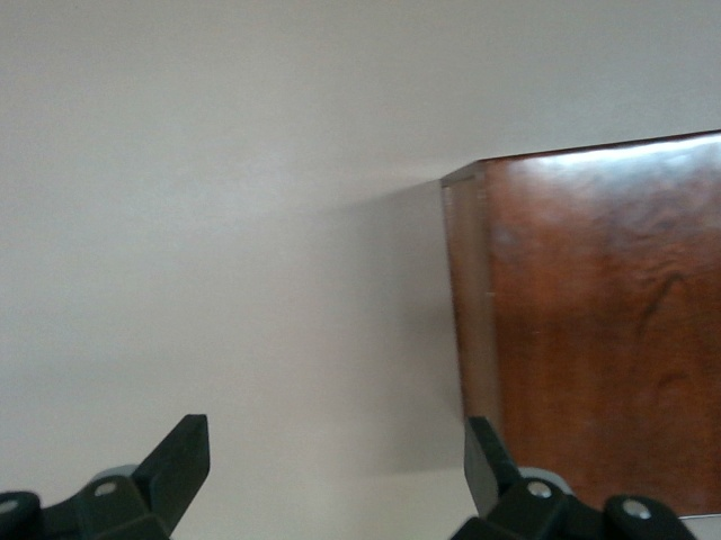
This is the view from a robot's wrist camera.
| the point at (633, 149) depth from viewpoint | 35.4 cm |
| the brown table cover located at (608, 315) camera range | 37.4 cm |
| the point at (537, 179) z-depth | 35.9 cm |
| depth reading for the point at (291, 158) | 56.7 cm |
| the point at (291, 122) distance to camera | 56.1 cm |
| the point at (537, 179)–the brown table cover located at (608, 315) distance | 13.3 cm |
